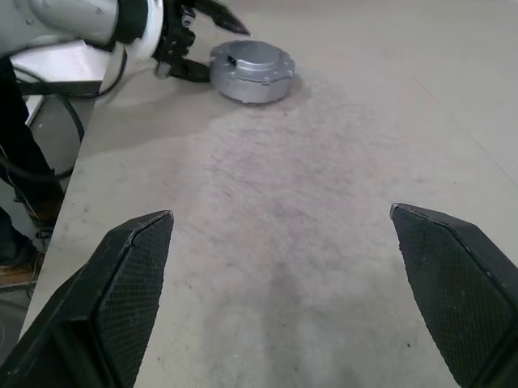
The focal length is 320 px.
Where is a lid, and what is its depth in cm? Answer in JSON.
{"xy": [252, 71], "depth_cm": 32.1}
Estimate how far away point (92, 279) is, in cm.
6.3
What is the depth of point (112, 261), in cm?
6.7
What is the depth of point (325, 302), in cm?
19.9
